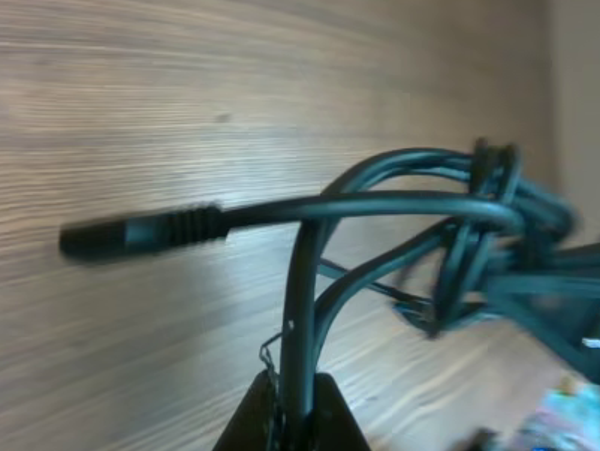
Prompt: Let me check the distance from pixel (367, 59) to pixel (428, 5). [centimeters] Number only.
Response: 15.1

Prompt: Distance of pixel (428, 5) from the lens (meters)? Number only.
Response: 0.557

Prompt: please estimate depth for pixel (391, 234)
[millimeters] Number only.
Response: 496

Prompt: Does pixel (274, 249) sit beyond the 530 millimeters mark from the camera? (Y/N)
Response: N.

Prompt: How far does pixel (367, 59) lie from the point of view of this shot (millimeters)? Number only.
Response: 471

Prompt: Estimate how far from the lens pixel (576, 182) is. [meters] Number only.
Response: 0.880

